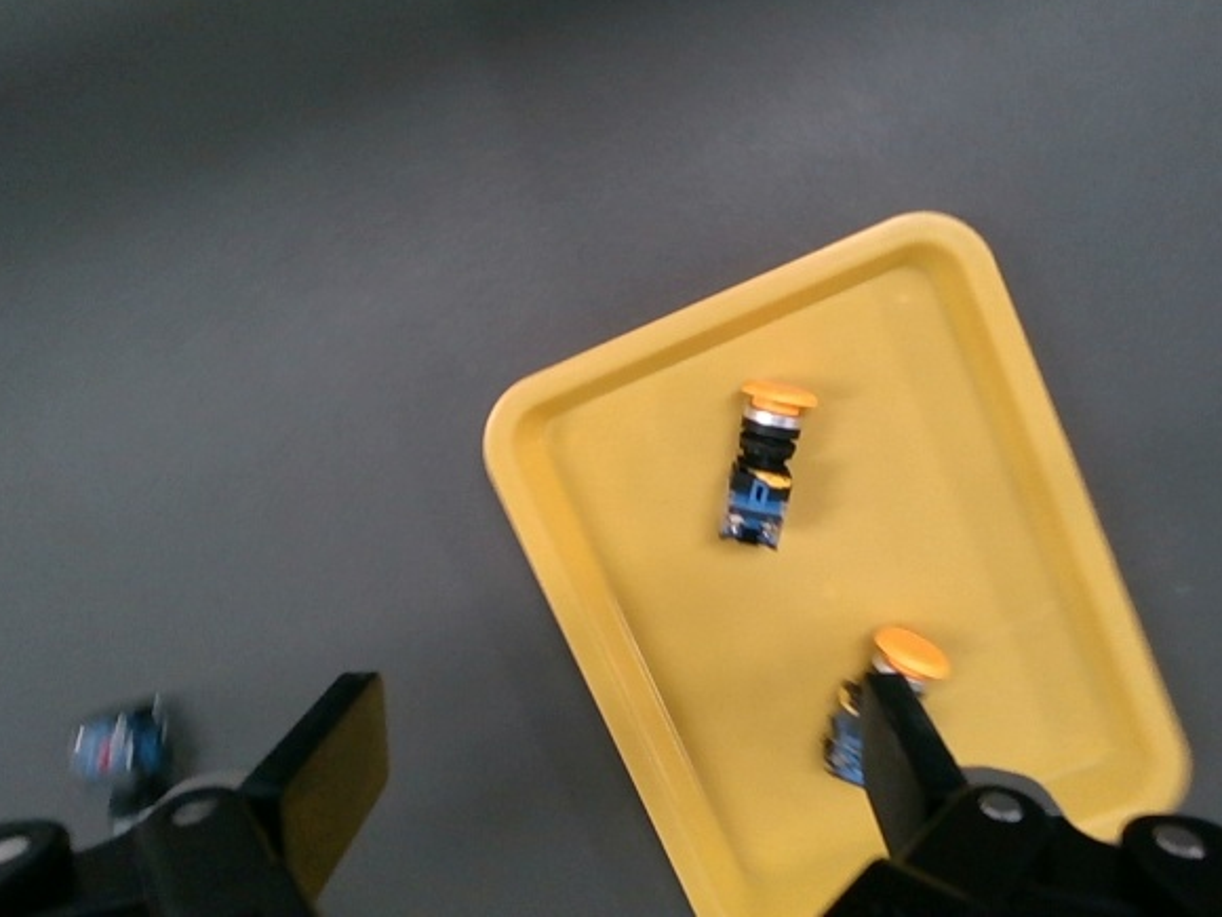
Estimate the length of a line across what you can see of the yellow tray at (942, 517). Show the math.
True size ≈ 26.6 cm
Opposite edges: (597, 702), (1085, 491)
Size in pixels = √((1085 − 597)² + (702 − 491)²) = 532 px
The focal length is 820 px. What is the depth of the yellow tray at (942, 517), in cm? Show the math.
Depth = focal length × true size ÷ size in pixels = 820 × 26.6 ÷ 532 = 41.0 cm
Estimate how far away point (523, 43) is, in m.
0.415
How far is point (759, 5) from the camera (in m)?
0.405
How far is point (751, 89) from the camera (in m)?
0.410
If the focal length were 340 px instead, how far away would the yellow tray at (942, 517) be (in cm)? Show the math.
Depth = focal length × true size ÷ size in pixels = 340 × 26.6 ÷ 532 = 17.0 cm
